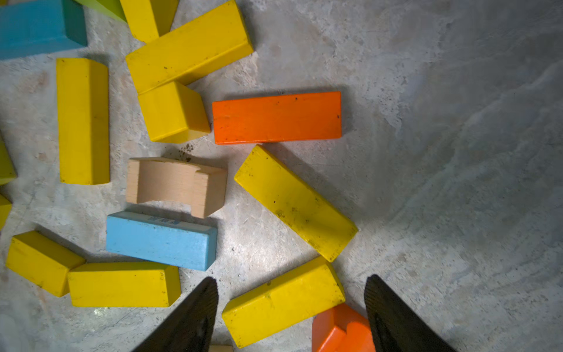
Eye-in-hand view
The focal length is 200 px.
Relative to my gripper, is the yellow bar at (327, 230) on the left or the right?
Right, that's it.
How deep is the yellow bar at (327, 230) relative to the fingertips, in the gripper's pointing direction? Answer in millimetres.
Looks like 46 mm.
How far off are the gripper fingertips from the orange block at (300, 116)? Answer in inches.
Around 3.8 in, I'd say.
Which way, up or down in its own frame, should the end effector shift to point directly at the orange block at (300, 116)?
You'd move up.
